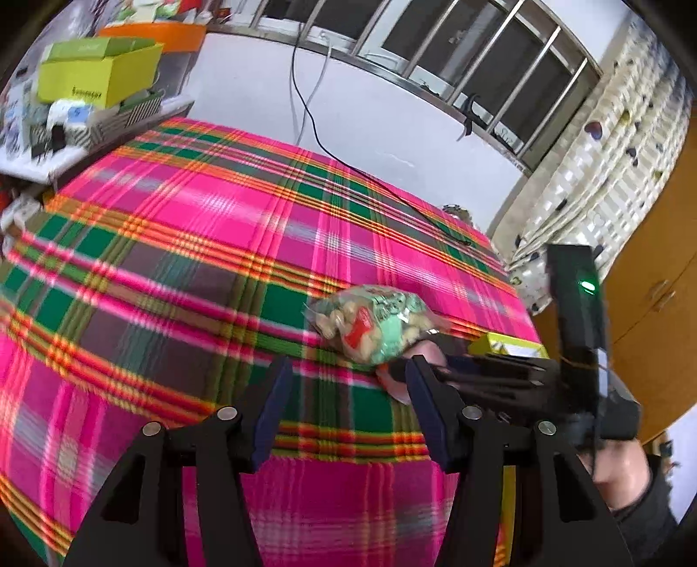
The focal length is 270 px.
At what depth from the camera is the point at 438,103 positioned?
542mm

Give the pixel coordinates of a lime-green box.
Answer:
[96, 74]

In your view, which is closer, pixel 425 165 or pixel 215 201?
pixel 215 201

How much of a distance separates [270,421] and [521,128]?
3.152 feet

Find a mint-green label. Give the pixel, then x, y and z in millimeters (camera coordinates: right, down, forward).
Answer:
(377, 321), at (23, 21, 196)

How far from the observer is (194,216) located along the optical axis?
0.232 meters

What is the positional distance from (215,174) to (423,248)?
31.6cm

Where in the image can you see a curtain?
(600, 166)

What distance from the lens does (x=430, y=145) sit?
62.5cm

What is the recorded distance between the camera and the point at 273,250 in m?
0.252

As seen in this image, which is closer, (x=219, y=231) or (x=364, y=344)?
(x=364, y=344)

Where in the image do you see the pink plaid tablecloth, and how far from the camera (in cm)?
(183,244), 20.6 cm

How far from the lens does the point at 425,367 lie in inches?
4.07

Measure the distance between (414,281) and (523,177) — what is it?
0.674 meters

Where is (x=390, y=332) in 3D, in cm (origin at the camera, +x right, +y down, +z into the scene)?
(3.3, 2.9, 19.8)

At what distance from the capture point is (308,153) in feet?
1.467

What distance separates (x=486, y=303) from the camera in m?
0.379

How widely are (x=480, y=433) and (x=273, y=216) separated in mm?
282

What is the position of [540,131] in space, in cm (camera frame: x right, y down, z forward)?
(58.7, -48.7, 53.9)

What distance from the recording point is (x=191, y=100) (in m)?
0.498

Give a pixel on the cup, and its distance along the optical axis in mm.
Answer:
(399, 386), 196 mm

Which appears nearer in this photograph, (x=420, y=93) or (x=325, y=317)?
(x=325, y=317)

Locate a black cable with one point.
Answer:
[390,191]
